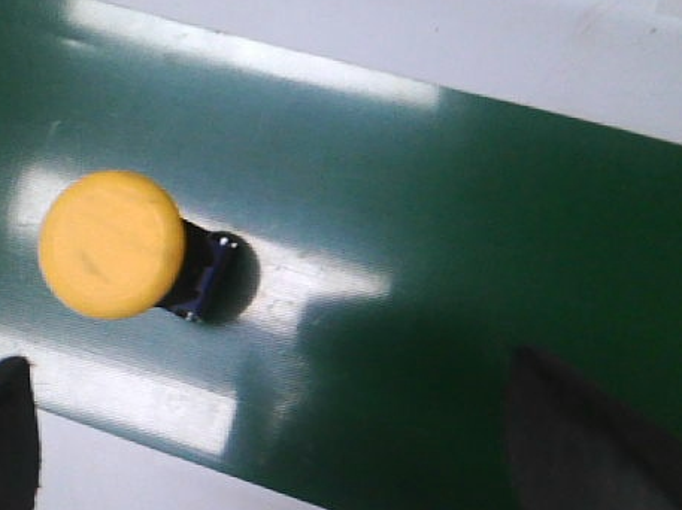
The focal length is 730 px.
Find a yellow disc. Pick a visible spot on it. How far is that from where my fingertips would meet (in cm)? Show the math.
Where the fingertips would meet: at (287, 409), depth ≈ 11.7 cm
Yellow disc: at (112, 243), depth ≈ 17.7 cm
Forward = object depth - fingertip depth = 17.7 - 11.7 = 6.0 cm
Right of the fingertips ≈ -4.0 cm
Down from the fingertips ≈ -2.3 cm
Total distance = √(forward² + right² + down²) = √(6.0² + (-4.0)² + (-2.3)²) = 7.6 cm
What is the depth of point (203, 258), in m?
0.220
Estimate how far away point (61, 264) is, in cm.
17.9
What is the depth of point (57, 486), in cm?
32.1
